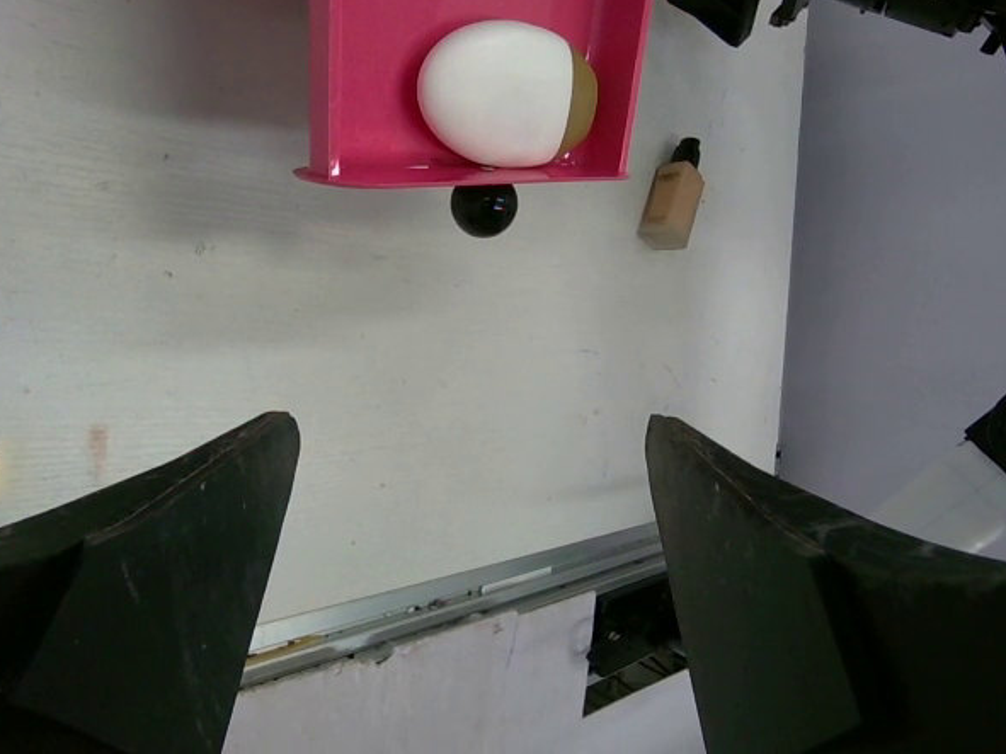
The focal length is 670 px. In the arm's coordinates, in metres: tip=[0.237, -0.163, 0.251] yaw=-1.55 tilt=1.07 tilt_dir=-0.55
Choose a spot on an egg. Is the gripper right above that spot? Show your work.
Egg: pixel (508, 94)
Where the gripper would land: (143, 370)
Gap right in the image ≈ 0.106 m
Gap up in the image ≈ 0.120 m
Image right, in the arm's axes = (cos(yaw), sin(yaw)) = (cos(-1.55), sin(-1.55)) = (0.021, -1.000)
Image up, in the arm's axes = (-sin(yaw), cos(yaw)) = (1.000, 0.021)
Move = gap right × image right + gap up × image up = 0.106 × (0.021, -1.000) + 0.120 × (1.000, 0.021) = (0.122, -0.103) m
Goal = tip + move = (0.237, -0.163) + (0.122, -0.103) = (0.359, -0.266) m
Length of the move = √(0.122² + (-0.103)²) = 0.160 m
Lined up (within 0.02 m)? 0.160 ≥ 0.02, so no
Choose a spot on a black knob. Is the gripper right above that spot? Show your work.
Black knob: pixel (484, 210)
Where the gripper would land: (143, 370)
Gap right in the image ≈ 0.106 m
Gap up in the image ≈ 0.072 m
Image right, in the arm's axes = (cos(yaw), sin(yaw)) = (cos(-1.55), sin(-1.55)) = (0.021, -1.000)
Image up, in the arm's axes = (-sin(yaw), cos(yaw)) = (1.000, 0.021)
Move = gap right × image right + gap up × image up = 0.106 × (0.021, -1.000) + 0.072 × (1.000, 0.021) = (0.074, -0.104) m
Goal = tip + move = (0.237, -0.163) + (0.074, -0.104) = (0.311, -0.267) m
Length of the move = √(0.074² + (-0.104)²) = 0.128 m
Lined up (within 0.02 m)? 0.128 ≥ 0.02, so no
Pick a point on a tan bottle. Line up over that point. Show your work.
Tan bottle: pixel (666, 225)
Where the gripper would land: (143, 370)
Gap right in the image ≈ 0.388 m
Gap up in the image ≈ 0.100 m
Image right, in the arm's axes = (cos(yaw), sin(yaw)) = (cos(-1.55), sin(-1.55)) = (0.021, -1.000)
Image up, in the arm's axes = (-sin(yaw), cos(yaw)) = (1.000, 0.021)
Move = gap right × image right + gap up × image up = 0.388 × (0.021, -1.000) + 0.100 × (1.000, 0.021) = (0.108, -0.386) m
Goal = tip + move = (0.237, -0.163) + (0.108, -0.386) = (0.345, -0.549) m
Length of the move = √(0.108² + (-0.386)²) = 0.401 m
Lined up before moving (within 0.02 m)? 0.401 ≥ 0.02, so no
